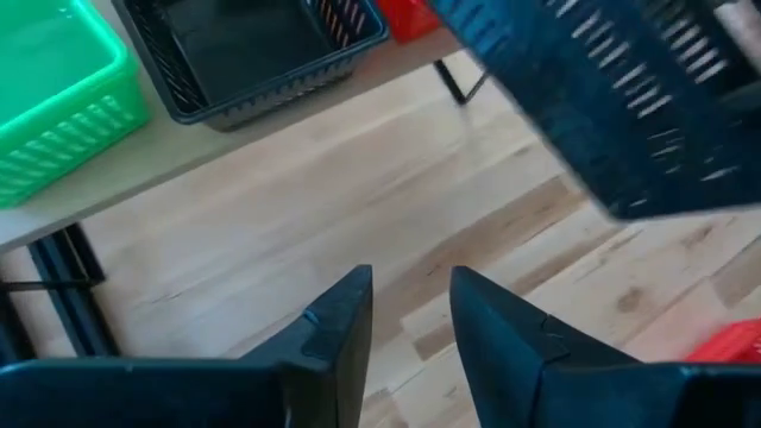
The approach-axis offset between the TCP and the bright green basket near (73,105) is 6.5 cm.
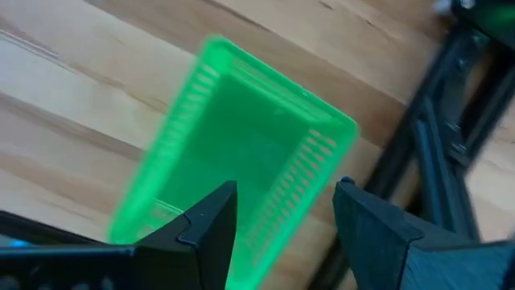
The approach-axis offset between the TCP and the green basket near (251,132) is 11.6 cm.
